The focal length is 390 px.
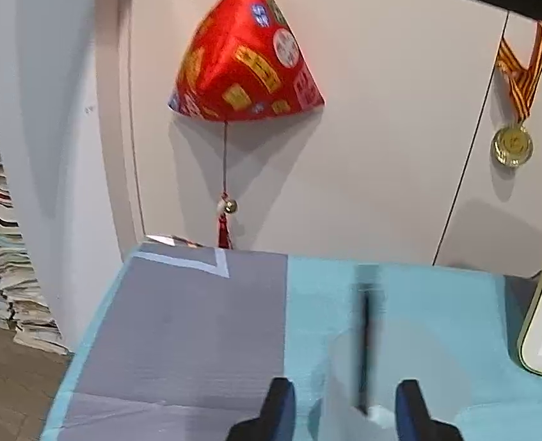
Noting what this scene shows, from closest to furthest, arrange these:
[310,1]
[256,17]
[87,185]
1. [256,17]
2. [310,1]
3. [87,185]

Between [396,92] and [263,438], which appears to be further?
[396,92]

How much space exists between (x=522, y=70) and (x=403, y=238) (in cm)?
33.5

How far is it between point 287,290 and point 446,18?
408 millimetres

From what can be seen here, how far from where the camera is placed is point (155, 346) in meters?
0.302

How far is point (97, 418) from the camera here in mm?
240

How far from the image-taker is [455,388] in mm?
175

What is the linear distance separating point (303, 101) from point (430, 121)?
184mm

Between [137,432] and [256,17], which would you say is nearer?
[137,432]

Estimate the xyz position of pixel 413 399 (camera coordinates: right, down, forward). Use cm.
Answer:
(3.9, 4.9, 9.5)

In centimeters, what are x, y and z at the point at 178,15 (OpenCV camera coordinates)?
(-14.0, -29.0, 48.9)

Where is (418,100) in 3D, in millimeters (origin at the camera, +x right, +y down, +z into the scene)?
(196, -175, 506)

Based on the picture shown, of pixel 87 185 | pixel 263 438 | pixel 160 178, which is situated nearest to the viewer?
pixel 263 438

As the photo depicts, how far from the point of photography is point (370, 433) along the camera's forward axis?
16.0 cm

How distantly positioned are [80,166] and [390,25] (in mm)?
483

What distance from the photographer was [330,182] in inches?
23.38

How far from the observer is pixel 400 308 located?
350mm

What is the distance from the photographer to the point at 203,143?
588 millimetres

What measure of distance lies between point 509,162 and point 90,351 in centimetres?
58.1

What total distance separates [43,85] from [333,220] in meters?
0.512

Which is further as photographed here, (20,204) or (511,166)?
(20,204)

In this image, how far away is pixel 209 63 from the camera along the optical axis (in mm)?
378

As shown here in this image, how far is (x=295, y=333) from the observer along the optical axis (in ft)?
1.051
